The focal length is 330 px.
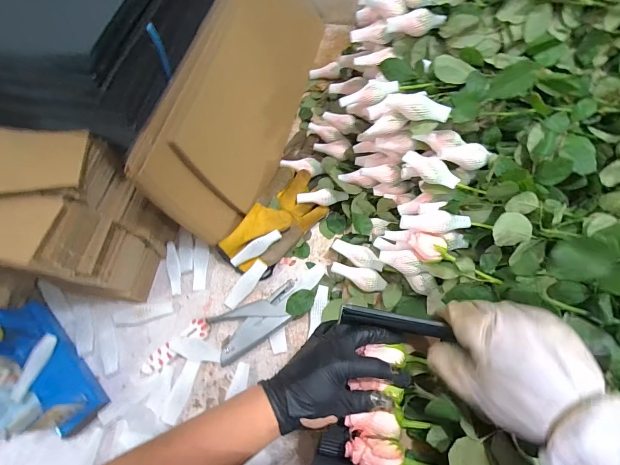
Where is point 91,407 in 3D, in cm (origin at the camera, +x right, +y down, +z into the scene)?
(-30.7, 24.6, 46.7)

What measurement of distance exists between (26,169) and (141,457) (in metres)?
0.541

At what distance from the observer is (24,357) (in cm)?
48.9

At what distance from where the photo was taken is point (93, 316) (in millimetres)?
567

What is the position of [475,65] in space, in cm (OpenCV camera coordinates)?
(23.8, -24.0, 47.8)

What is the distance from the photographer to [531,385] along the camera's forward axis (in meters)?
0.246

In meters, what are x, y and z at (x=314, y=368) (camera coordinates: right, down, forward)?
(0.004, 0.129, 0.316)

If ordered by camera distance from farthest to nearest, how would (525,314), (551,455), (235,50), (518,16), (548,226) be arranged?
1. (235,50)
2. (518,16)
3. (548,226)
4. (525,314)
5. (551,455)

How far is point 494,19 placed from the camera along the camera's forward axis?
1.516ft

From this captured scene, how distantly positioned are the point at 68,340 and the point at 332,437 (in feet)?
1.487

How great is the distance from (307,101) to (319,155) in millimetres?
160

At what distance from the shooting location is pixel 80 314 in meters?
0.570

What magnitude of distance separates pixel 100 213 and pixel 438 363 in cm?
45.9

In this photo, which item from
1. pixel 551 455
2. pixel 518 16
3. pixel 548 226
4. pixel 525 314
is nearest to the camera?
pixel 551 455

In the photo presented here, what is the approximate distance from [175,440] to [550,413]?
0.297 meters

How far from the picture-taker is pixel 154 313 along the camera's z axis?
0.554 metres

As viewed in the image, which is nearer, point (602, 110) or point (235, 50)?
point (602, 110)

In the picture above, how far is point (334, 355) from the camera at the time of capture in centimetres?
31.7

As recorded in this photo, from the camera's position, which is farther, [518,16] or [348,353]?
[518,16]

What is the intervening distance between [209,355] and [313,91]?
1.876ft

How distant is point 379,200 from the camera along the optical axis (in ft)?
1.820

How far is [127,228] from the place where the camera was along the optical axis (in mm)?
509

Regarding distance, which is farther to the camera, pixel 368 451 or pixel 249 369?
pixel 249 369
